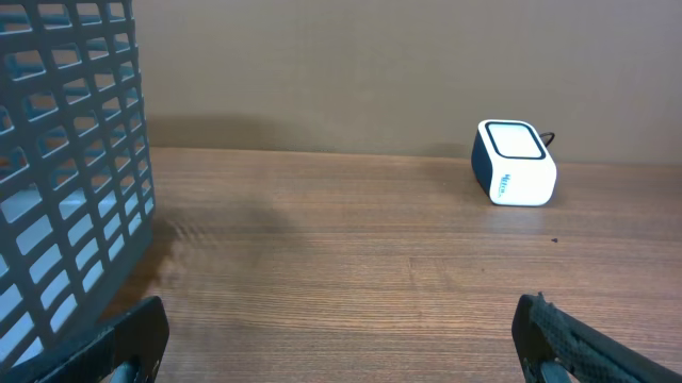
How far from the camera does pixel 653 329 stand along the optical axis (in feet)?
1.013

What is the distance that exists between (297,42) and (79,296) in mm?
448

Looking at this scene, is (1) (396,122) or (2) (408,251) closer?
(2) (408,251)

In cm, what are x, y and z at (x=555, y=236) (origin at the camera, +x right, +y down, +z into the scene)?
(26.6, 5.5, 42.7)

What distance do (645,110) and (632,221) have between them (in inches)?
10.03

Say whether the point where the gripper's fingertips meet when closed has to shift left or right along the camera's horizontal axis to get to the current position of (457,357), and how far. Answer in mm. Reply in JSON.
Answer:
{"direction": "right", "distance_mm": 94}

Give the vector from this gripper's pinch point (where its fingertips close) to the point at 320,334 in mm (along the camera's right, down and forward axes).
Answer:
(-18, 87, 198)

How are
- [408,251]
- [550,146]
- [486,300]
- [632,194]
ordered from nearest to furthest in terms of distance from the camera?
[486,300] → [408,251] → [632,194] → [550,146]

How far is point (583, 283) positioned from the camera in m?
0.356

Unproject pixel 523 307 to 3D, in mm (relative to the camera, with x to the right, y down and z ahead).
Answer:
(48, 30, 90)

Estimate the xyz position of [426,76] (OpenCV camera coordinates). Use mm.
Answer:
(139, -193, 568)

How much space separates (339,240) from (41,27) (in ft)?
1.010

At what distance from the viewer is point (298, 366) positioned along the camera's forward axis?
0.267 metres

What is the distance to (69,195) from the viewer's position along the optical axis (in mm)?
245

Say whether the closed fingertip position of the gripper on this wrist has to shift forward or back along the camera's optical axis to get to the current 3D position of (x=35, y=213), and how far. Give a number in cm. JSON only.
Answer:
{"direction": "forward", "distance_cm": 11.0}

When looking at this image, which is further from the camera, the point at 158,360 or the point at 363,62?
the point at 363,62

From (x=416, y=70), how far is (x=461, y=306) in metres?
0.390

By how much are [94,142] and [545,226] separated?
19.44 inches

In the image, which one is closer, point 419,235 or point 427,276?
point 427,276

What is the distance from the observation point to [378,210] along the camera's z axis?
465 mm

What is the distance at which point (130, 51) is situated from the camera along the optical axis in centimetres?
29.9

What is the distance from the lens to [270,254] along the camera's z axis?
379 millimetres

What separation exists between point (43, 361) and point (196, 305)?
0.901 feet

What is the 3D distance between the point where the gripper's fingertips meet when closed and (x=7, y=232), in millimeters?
204

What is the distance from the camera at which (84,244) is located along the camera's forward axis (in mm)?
255

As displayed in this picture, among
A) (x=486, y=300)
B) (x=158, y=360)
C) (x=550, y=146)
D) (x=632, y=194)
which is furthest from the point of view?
(x=550, y=146)

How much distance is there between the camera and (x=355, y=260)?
1.237ft
